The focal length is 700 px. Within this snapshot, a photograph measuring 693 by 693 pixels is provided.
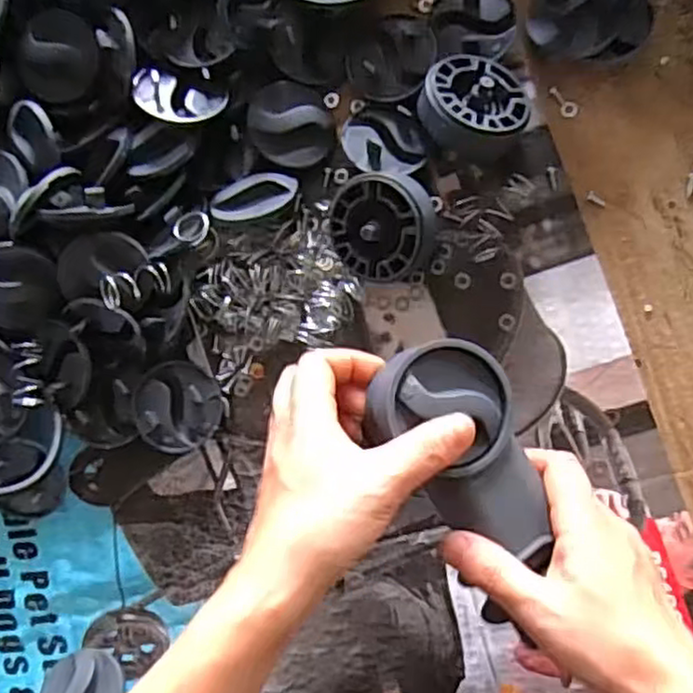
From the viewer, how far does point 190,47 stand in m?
0.45

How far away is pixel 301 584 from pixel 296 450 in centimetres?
6.1

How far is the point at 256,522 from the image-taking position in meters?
0.33

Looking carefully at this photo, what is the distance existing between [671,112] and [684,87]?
0.058 feet

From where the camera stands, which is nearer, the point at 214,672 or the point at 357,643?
the point at 214,672

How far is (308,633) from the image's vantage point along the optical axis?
0.45 m

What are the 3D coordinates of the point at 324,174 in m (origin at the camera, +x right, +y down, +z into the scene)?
(-0.014, -0.113, 0.461)

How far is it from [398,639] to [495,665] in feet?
0.20

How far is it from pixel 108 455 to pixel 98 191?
174 millimetres

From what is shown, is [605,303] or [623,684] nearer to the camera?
[623,684]

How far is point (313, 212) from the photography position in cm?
46.3

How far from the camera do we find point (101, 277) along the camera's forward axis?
0.43m

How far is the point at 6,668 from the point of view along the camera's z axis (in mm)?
482

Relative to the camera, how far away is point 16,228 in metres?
0.43

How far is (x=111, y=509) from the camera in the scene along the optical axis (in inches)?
18.77

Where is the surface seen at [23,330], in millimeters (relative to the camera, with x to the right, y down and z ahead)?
(-214, -11, 465)

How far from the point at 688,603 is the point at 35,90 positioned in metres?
0.52

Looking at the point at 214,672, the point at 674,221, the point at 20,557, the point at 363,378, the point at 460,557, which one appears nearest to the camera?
the point at 214,672

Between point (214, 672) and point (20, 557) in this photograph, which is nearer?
point (214, 672)

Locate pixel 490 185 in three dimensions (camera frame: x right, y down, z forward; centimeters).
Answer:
(9.1, -10.1, 44.4)

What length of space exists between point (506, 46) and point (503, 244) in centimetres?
12.4

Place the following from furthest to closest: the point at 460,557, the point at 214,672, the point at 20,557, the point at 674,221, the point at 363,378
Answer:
the point at 20,557, the point at 674,221, the point at 363,378, the point at 460,557, the point at 214,672

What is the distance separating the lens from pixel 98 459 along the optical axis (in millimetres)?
481
